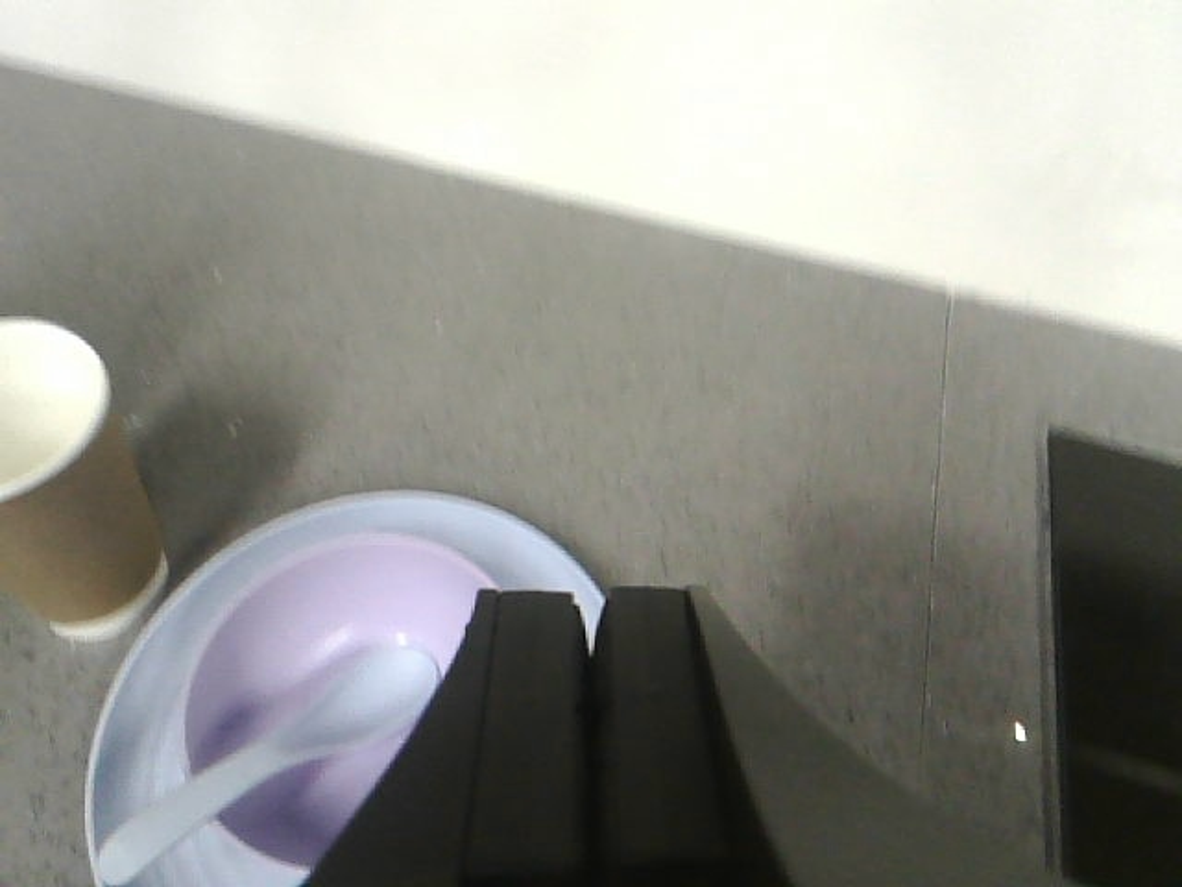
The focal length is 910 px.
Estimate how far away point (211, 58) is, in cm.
66.6
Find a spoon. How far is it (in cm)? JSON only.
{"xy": [379, 693], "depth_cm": 41.1}
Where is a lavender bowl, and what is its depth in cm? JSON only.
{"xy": [355, 592], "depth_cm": 41.3}
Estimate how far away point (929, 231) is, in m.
0.59
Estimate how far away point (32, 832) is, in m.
0.38
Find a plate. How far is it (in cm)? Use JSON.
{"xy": [137, 753], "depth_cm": 38.4}
